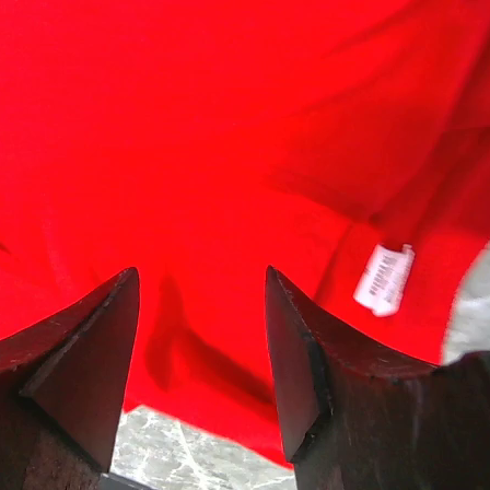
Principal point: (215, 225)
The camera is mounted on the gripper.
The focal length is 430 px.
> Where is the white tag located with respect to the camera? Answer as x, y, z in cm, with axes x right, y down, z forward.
(6.8, 2.6, 17.8)
